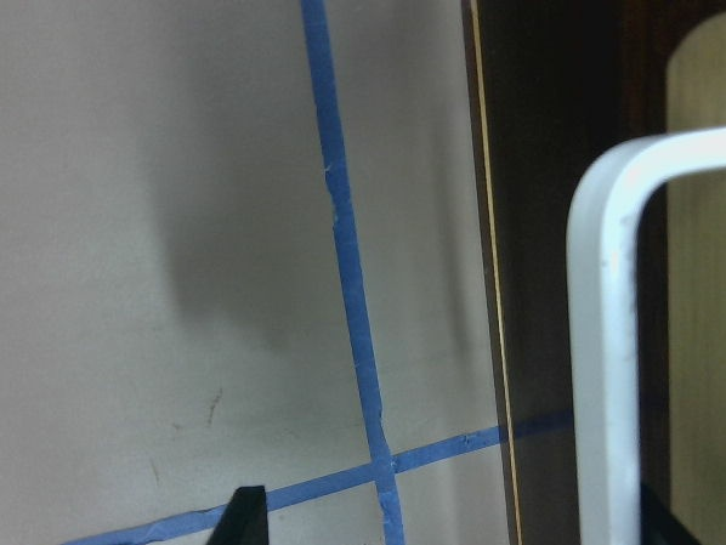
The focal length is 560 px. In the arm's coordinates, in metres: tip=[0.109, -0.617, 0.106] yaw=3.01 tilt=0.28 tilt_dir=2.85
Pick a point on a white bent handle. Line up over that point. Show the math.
White bent handle: pixel (616, 187)
Going straight down, the gripper lands at: (356, 382)
Gap right in the image ≈ 0.030 m
Gap up in the image ≈ 0.085 m
Image right, in the arm's axes = (cos(yaw), sin(yaw)) = (cos(3.01), sin(3.01)) = (-0.991, 0.131)
Image up, in the arm's axes = (-sin(yaw), cos(yaw)) = (-0.131, -0.991)
Move = gap right * image right + gap up * image up = 0.030 * (-0.991, 0.131) + 0.085 * (-0.131, -0.991) = (-0.041, -0.080) m
Goal = tip + move = (0.109, -0.617) + (-0.041, -0.080) = (0.068, -0.697) m
Distance to move = sqrt((-0.041)^2 + (-0.080)^2) = 0.090 m
Lined up already (within 0.02 m)? 0.090 >= 0.02, so no
